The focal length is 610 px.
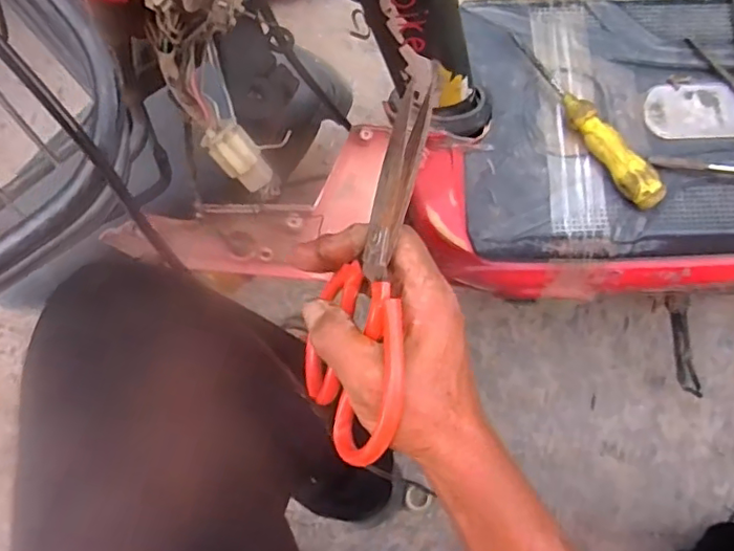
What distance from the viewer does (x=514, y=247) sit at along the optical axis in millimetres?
519

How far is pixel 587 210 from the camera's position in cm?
51.2

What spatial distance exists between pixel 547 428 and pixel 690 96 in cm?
46.8

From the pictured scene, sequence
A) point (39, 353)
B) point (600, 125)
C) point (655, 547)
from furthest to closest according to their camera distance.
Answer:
point (655, 547) > point (600, 125) > point (39, 353)

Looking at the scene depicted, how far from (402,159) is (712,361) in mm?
708

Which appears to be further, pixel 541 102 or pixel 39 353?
pixel 541 102

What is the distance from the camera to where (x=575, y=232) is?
1.681 feet

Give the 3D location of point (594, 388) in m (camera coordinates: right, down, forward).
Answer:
(0.312, 0.155, 0.822)

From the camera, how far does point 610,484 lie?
2.600 ft

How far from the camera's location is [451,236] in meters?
0.516

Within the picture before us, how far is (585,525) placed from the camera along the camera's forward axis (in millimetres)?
781

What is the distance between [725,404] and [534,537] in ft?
2.115

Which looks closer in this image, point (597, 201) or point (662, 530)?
point (597, 201)

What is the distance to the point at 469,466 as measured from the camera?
1.027 ft

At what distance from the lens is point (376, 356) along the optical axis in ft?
1.015

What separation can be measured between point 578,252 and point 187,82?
14.21 inches

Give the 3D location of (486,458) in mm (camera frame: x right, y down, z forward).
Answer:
(62, 95, 316)

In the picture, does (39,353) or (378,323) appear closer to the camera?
(378,323)

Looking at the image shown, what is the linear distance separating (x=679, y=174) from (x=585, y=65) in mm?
130

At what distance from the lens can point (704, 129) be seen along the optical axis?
1.719 feet

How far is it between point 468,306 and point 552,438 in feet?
0.687

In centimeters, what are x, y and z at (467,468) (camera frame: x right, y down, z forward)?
(5.2, 10.0, 31.3)

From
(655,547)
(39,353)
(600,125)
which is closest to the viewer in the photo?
(39,353)
